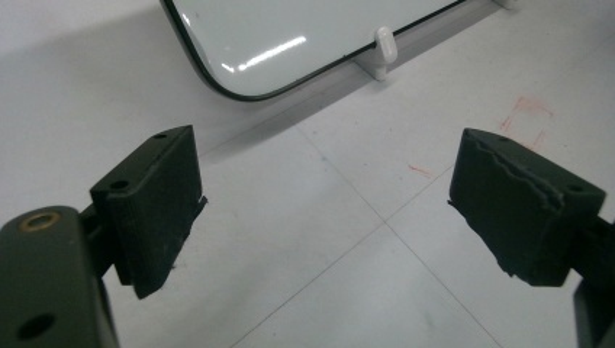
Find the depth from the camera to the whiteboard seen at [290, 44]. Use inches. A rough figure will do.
Approx. 7 in
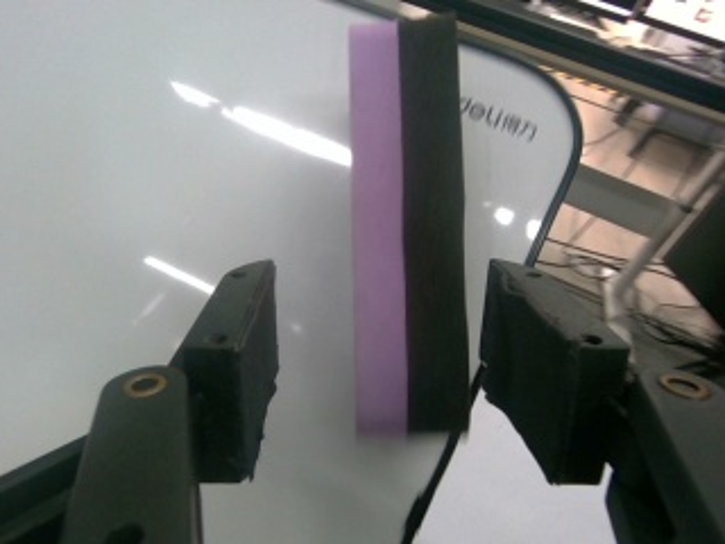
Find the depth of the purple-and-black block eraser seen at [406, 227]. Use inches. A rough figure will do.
Approx. 5 in
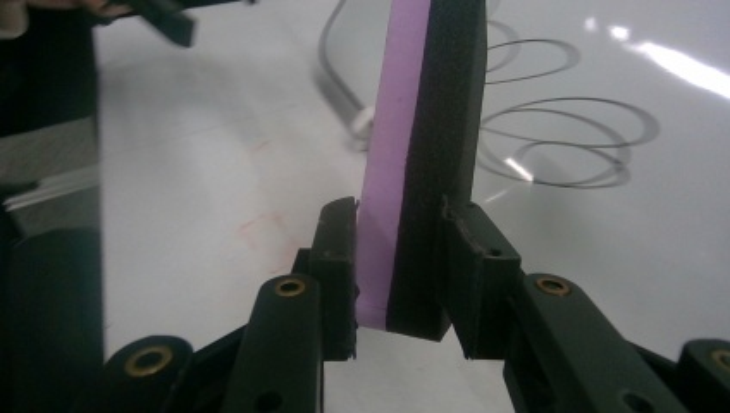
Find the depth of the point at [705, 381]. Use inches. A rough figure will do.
Approx. 2 in
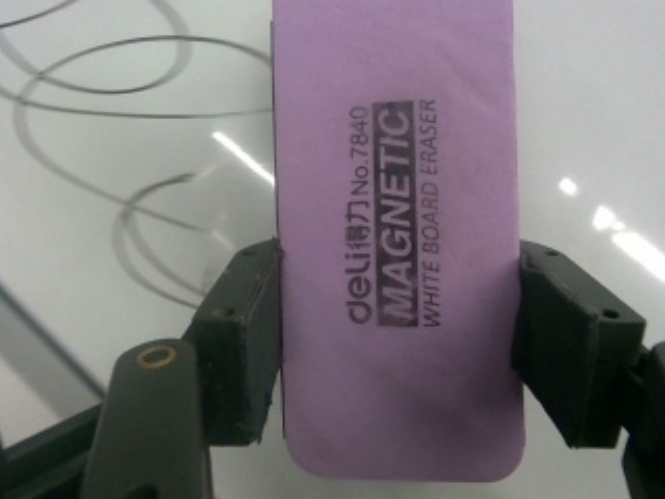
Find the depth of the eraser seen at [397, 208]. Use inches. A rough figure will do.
Approx. 4 in
